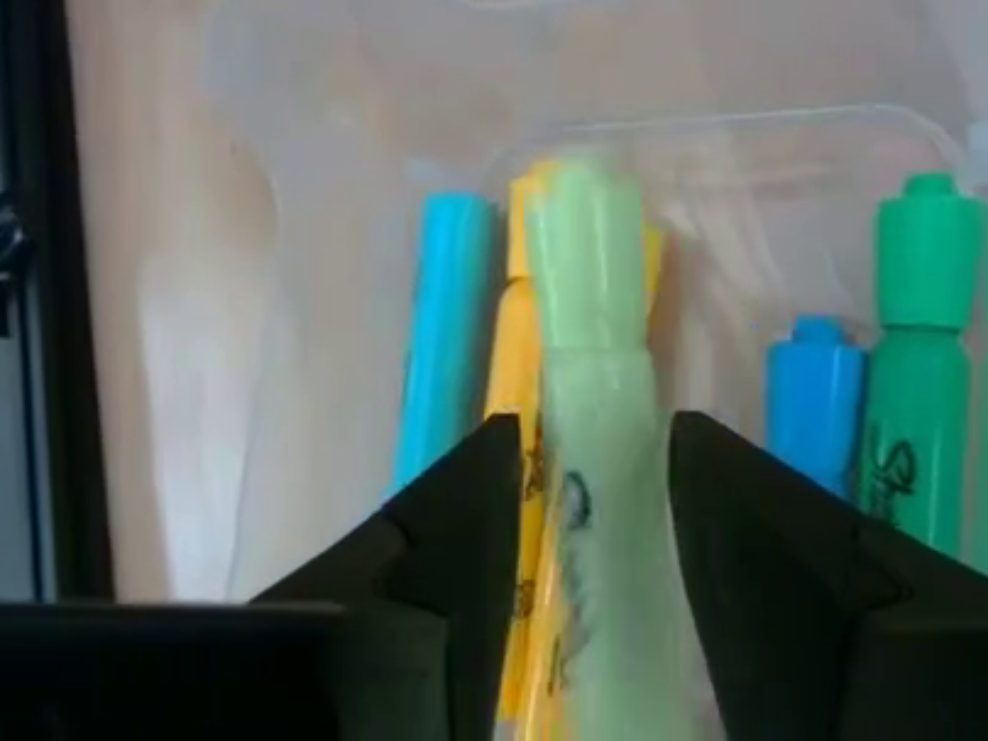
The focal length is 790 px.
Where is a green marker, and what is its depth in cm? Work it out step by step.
Pixel: (928, 218)
Edges: (873, 360), (970, 366)
Size in the image = √((970 − 873)² + (366 − 360)²) = 97 px
Physical size ≈ 1.6 cm
Depth = focal length × physical size / size in the image = 790 × 1.6 / 97 = 13.0 cm
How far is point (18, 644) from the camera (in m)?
0.04
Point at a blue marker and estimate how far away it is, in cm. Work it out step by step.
Pixel: (813, 360)
Edges: (769, 400), (859, 409)
Size in the image = √((859 − 769)² + (409 − 400)²) = 90 px
Physical size ≈ 1.5 cm
Depth = focal length × physical size / size in the image = 790 × 1.5 / 90 = 13.2 cm
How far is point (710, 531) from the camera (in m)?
0.09
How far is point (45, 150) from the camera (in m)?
0.31
